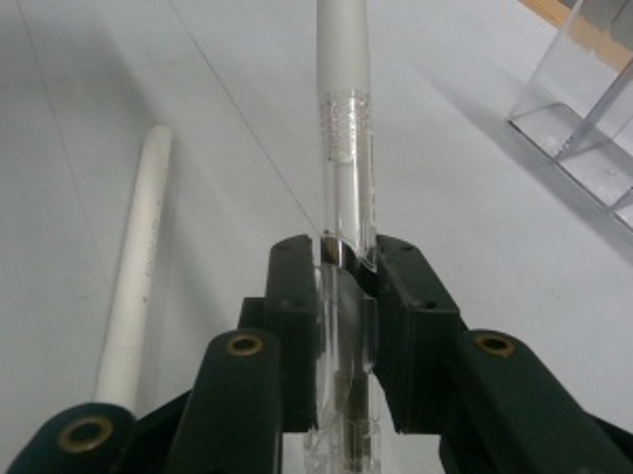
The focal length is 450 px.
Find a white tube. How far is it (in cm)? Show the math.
Pixel: (121, 348)
Edges: (120, 264), (153, 270)
Apparent size = sqrt((153 - 120)**2 + (270 - 264)**2) = 34 px
Real size ~ 1.2 cm
Depth = focal length * real size / apparent size = 450 * 1.2 / 34 = 15.9 cm
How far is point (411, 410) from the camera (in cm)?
7.2
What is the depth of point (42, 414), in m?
0.15
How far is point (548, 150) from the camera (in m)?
0.27
